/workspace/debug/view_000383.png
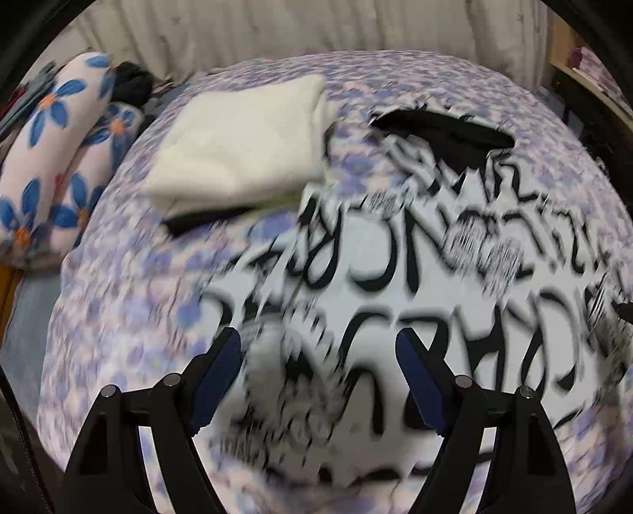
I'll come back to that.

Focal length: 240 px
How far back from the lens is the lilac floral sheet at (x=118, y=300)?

27.5 centimetres

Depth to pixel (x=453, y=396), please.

6.2 centimetres

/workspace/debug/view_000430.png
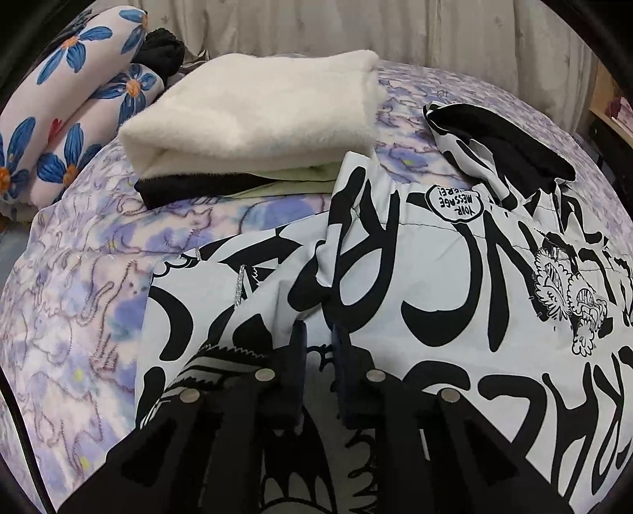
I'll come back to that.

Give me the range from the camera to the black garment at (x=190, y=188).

21.0 centimetres

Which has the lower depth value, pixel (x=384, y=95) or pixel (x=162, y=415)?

pixel (x=162, y=415)

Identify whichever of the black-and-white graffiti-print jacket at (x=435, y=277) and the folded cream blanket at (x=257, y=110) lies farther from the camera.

the folded cream blanket

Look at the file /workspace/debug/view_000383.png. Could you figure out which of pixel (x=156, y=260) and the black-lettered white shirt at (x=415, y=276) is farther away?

pixel (x=156, y=260)

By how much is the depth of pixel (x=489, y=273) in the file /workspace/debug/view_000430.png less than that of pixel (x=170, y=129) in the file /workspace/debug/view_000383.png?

18.9 centimetres

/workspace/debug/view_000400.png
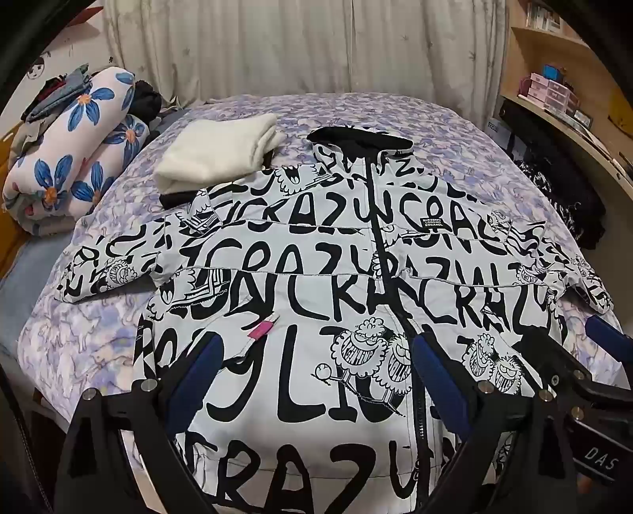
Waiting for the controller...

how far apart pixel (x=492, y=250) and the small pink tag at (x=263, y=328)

39.7 centimetres

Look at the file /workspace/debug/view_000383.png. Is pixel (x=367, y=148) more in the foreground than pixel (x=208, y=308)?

no

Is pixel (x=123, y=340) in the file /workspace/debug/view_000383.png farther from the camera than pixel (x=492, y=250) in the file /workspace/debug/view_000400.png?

no

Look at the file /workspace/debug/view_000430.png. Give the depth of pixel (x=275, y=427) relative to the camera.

6.1 centimetres

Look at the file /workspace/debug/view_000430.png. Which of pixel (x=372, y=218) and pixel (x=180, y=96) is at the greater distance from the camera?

pixel (x=180, y=96)

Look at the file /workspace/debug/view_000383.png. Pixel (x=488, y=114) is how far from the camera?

38.7 centimetres

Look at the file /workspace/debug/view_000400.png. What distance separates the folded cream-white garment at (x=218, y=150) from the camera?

46.5 centimetres

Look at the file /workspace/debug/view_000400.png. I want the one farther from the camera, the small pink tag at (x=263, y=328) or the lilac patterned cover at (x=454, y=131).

the lilac patterned cover

